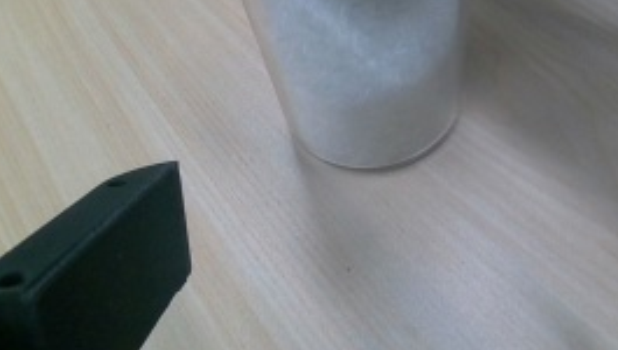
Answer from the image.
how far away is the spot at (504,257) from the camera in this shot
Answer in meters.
0.133 meters

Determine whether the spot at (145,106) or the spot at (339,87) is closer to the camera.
the spot at (339,87)

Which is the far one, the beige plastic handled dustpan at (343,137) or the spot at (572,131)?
not visible

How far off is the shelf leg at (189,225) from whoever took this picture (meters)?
no shelf leg in view

